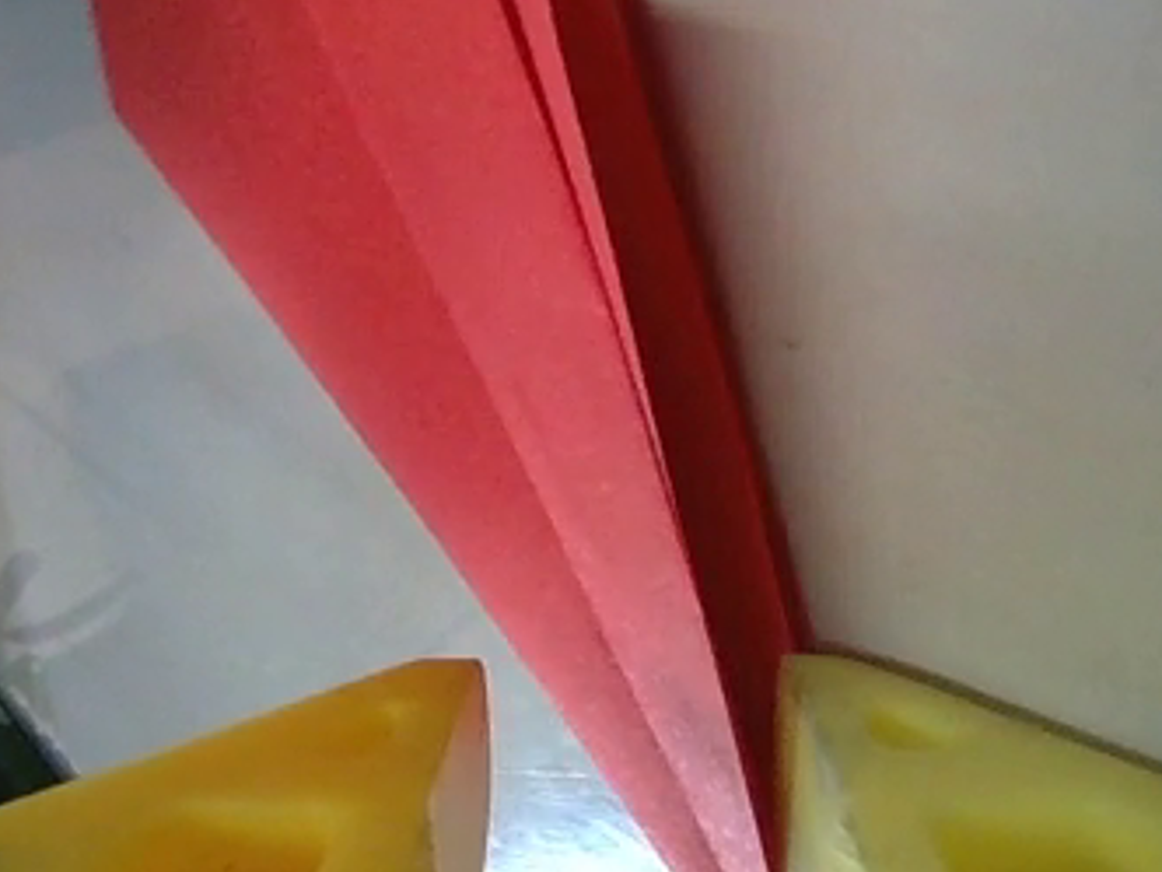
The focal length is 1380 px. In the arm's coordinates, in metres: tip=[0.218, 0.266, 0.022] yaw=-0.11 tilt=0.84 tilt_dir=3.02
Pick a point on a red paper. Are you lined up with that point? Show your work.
Red paper: pixel (453, 215)
Where the gripper would land, going straight down: (702, 679)
Gap right in the picture ~ -0.028 m
Gap up in the picture ~ 0.026 m
Picture right, in the arm's axes = (cos(yaw), sin(yaw)) = (cos(-0.11), sin(-0.11)) = (0.994, -0.110)
Picture up, in the arm's axes = (-sin(yaw), cos(yaw)) = (0.110, 0.994)
Move = gap right * picture right + gap up * picture up = -0.028 * (0.994, -0.110) + 0.026 * (0.110, 0.994) = (-0.025, 0.029) m
Goal = tip + move = (0.218, 0.266) + (-0.025, 0.029) = (0.193, 0.295) m
Length of the move = sqrt((-0.025)**2 + 0.029**2) = 0.038 m
Lined up (within 0.02 m)? 0.038 >= 0.02, so no
